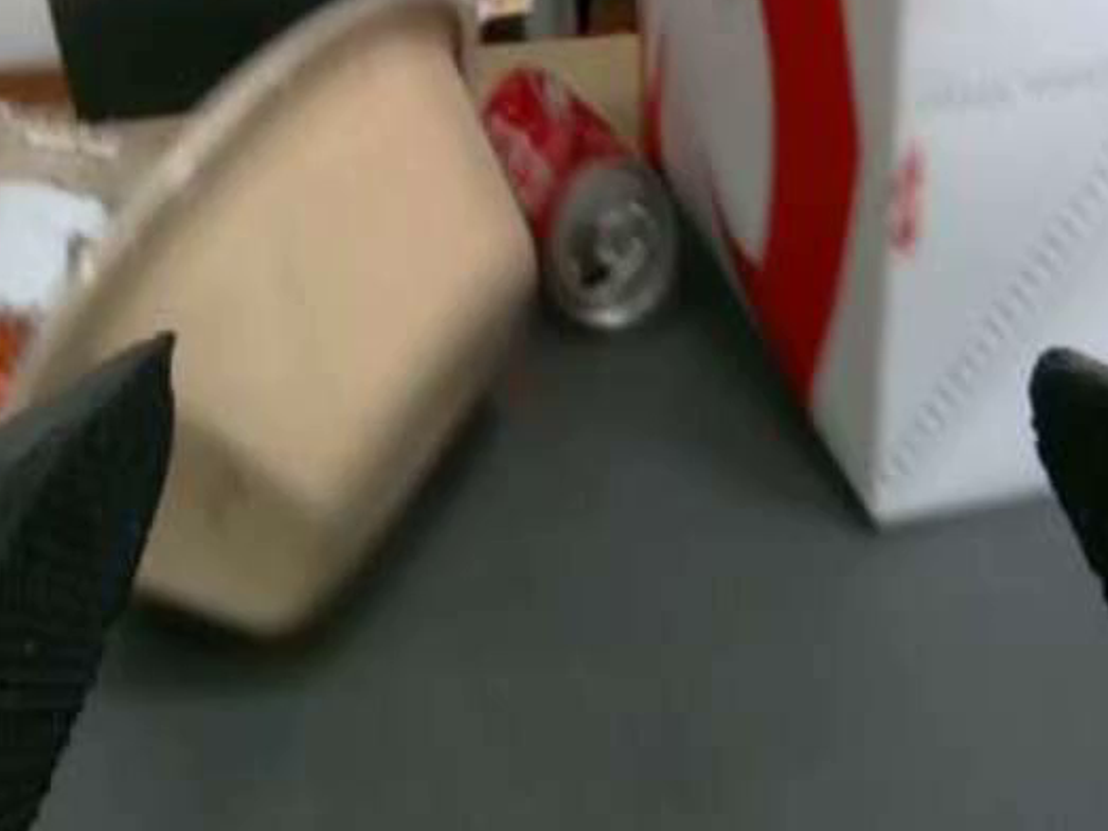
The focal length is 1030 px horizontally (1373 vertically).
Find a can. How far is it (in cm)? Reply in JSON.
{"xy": [596, 202], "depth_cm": 40.7}
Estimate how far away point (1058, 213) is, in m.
0.284
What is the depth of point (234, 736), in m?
0.275
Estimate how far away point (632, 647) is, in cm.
28.2
